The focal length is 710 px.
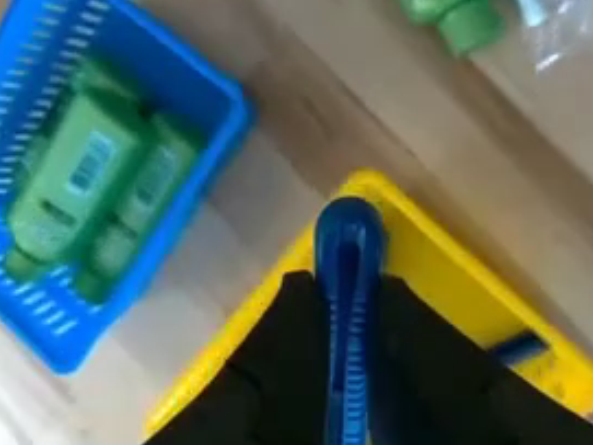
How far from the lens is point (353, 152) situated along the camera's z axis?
1.051 ft

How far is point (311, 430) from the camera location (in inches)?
2.46

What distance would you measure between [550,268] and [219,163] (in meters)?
0.153

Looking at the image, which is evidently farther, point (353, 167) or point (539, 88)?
point (353, 167)

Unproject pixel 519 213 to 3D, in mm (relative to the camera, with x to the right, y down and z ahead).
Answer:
(94, -4, 301)

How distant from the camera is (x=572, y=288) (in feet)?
0.981

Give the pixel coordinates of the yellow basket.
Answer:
[464, 279]

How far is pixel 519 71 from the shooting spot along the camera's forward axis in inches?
11.44

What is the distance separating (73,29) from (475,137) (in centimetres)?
19.0

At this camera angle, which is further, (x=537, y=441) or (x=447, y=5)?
(x=447, y=5)

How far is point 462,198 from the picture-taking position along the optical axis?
0.308 meters

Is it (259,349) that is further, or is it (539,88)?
(539,88)

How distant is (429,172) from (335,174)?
0.140 feet

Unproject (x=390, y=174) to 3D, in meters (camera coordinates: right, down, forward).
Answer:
(0.042, -0.022, 0.317)

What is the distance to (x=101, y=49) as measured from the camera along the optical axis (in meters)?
0.342

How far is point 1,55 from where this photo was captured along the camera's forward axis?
0.305 metres

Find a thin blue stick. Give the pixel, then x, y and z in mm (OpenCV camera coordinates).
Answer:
(344, 325), at (6, 13, 90)

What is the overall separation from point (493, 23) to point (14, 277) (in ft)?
0.801

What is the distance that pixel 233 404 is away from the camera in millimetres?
67
